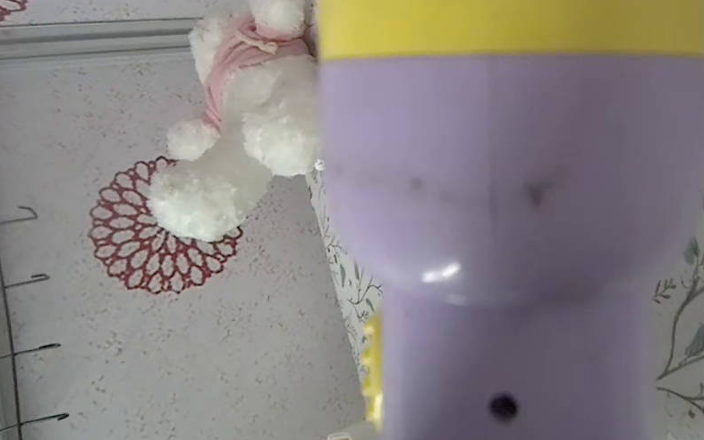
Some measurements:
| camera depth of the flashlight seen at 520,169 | 6 cm |
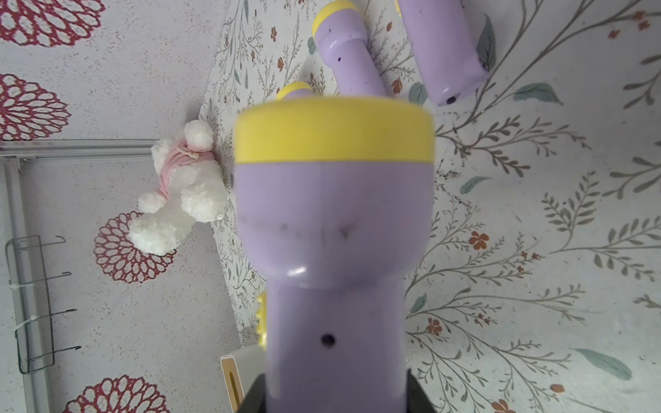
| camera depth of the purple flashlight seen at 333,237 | 6 cm |
